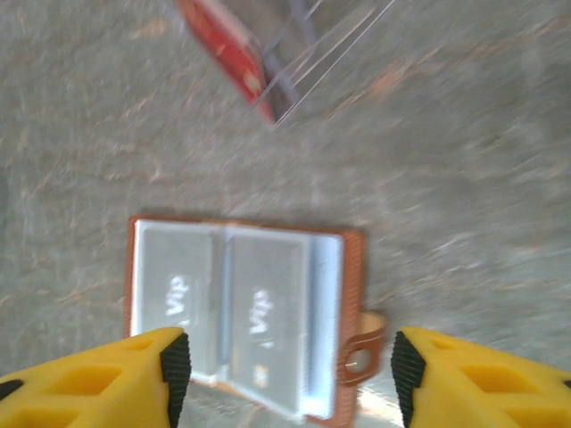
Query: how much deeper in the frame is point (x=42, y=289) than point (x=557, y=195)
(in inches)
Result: 5.7 inches
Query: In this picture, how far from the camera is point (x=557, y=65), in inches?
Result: 5.7 inches
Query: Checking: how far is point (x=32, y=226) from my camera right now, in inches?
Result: 11.6 inches
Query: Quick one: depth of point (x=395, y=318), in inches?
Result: 6.8 inches
